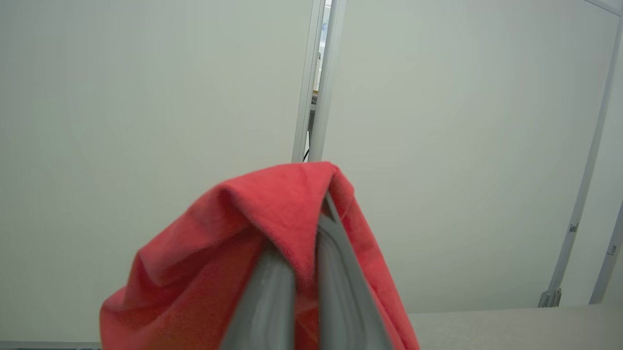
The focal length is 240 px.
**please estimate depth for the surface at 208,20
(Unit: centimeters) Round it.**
51

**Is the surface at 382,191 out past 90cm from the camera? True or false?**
false

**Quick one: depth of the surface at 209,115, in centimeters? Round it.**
55

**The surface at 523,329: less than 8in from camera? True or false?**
false

